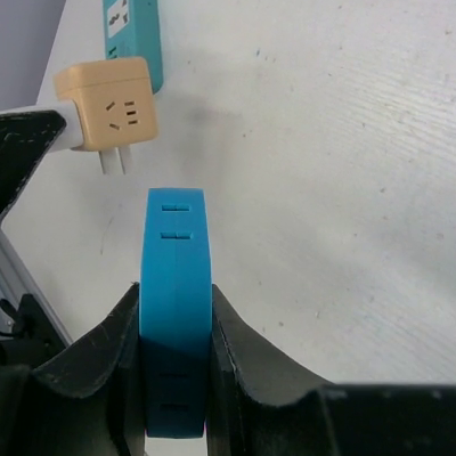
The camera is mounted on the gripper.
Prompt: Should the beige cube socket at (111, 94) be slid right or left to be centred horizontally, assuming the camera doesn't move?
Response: right

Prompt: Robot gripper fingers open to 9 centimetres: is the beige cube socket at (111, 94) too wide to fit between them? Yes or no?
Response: No.

